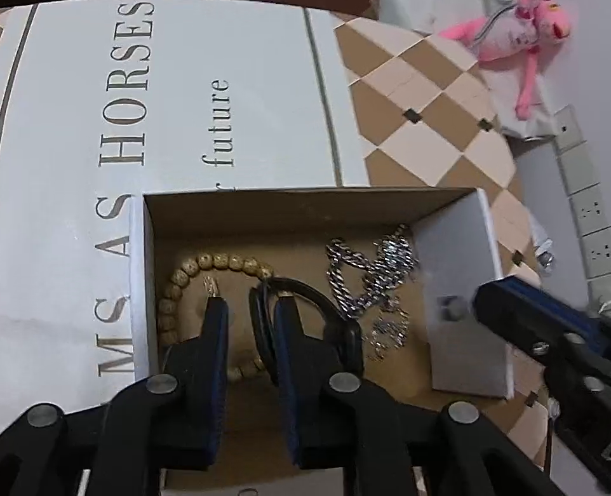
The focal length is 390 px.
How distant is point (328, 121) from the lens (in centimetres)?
26.3

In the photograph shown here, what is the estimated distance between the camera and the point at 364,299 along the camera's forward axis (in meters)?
0.24

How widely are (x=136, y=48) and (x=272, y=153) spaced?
12.5 cm

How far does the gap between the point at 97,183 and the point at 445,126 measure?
10.53 inches

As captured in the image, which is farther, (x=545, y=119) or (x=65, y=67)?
(x=545, y=119)

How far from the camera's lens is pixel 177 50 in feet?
0.78

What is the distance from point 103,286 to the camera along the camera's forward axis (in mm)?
194

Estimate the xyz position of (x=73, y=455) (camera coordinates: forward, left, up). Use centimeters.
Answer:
(6.4, 4.7, -4.6)

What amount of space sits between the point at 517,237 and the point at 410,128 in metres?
0.13

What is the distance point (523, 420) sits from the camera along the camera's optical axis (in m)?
0.27

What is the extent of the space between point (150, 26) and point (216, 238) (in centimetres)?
16.8

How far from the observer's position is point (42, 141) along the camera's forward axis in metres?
0.20

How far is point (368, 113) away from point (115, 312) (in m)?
0.22

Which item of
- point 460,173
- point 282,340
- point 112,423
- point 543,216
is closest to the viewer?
point 112,423

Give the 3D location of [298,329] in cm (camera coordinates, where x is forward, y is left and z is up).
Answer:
(10.9, 0.2, -2.3)

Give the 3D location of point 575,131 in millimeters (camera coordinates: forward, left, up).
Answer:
(647, -576, 217)

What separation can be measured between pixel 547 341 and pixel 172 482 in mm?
148

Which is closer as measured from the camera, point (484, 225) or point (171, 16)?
point (484, 225)

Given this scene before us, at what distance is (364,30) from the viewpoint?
0.30 m

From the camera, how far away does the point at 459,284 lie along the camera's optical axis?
22.2 cm

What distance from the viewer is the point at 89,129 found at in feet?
0.68

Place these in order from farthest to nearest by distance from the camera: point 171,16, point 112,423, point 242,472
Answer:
point 171,16 > point 242,472 > point 112,423

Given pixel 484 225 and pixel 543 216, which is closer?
pixel 484 225
